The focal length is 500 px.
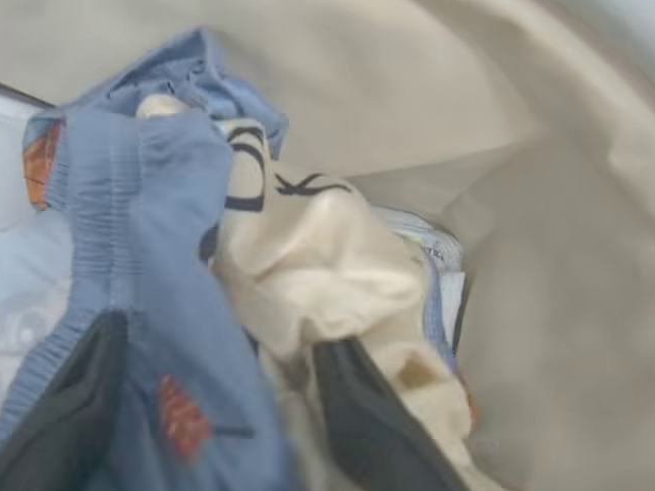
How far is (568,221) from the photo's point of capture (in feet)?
0.58

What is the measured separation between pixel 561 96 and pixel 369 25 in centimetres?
6.1

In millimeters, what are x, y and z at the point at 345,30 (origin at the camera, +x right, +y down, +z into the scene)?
(6, -69, 171)

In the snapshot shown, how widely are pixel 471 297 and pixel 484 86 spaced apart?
3.15 inches

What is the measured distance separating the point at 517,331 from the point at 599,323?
2.8cm

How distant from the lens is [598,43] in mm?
149

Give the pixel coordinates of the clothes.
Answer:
(158, 223)

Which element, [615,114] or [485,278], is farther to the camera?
[485,278]

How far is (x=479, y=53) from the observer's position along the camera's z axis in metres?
0.17

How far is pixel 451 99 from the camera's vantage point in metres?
0.18

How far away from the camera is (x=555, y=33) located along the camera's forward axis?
153 mm

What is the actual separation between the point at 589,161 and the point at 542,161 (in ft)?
0.06

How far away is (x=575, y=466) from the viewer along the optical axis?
162 mm

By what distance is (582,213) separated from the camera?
0.570ft

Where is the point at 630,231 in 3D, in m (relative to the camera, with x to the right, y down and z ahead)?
(0.089, -0.003, 0.163)

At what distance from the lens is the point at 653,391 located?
0.16 meters
